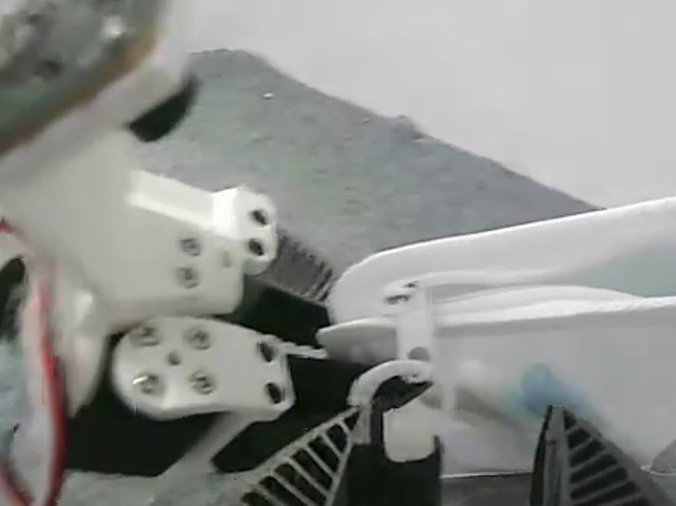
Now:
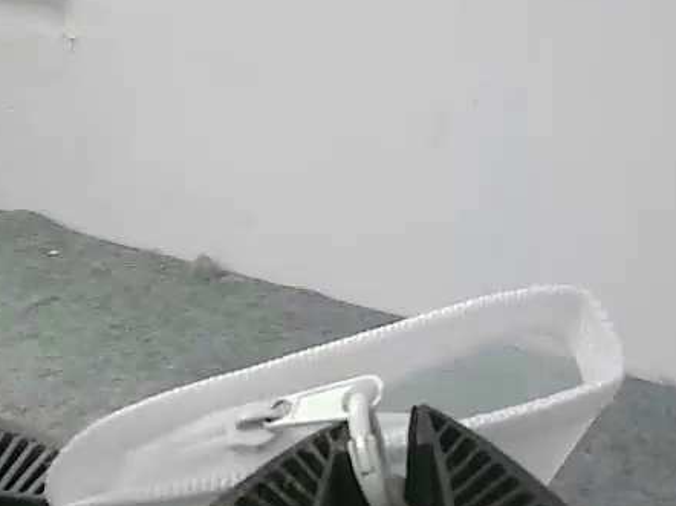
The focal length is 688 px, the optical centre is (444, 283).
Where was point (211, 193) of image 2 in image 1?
[419, 55]
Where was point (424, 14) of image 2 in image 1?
out of view
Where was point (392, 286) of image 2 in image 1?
[580, 171]
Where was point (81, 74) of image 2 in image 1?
out of view
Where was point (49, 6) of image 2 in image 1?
out of view
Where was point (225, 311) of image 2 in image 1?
[417, 172]
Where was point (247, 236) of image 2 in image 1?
[446, 102]
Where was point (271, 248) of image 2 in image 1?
[467, 117]
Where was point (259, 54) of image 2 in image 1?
out of view
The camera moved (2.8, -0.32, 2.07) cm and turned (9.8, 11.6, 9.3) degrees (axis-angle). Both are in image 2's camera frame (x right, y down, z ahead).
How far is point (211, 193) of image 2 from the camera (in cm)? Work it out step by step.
Match in image 1: (419, 55)
Lens distortion: small
Corrected for the turn = (419, 55) rotated by (-9.8, -11.6, -9.3) degrees = (253, 193)
Shift in x = 253 - 211 = 42 px
Pixels from centre = 253 - 444 = -191 px
Depth = (focal length · move right - pixels from centre · move ahead) / shift = (688 · 2.8 - (-191) · 2.07) / 42 = (1926.4 - (-395.37)) / 42 = 2321.77 / 42 = 55.3 cm
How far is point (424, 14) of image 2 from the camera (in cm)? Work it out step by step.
Match in image 1: out of view, so can't triangulate
Depth ≈ 44.8 cm
